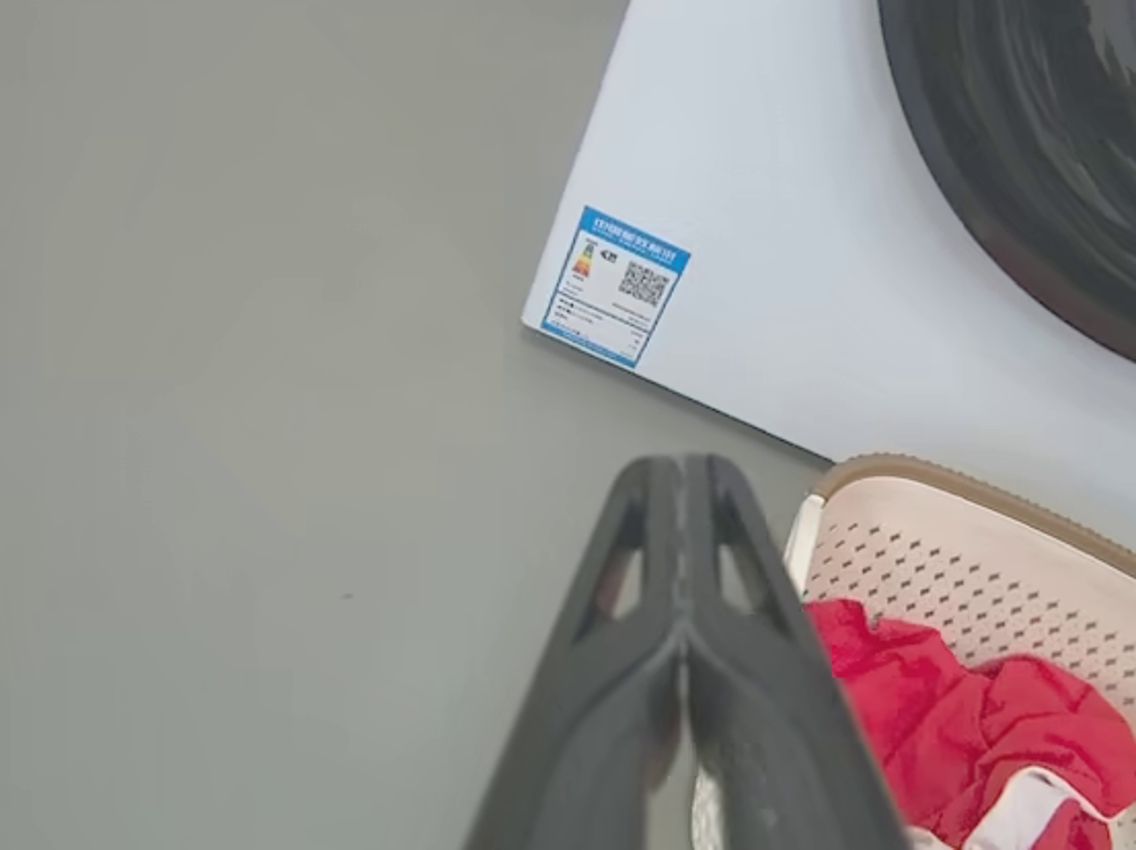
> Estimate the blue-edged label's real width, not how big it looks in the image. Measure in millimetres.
68
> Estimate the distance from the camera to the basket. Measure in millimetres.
586
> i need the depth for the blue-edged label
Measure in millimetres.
620
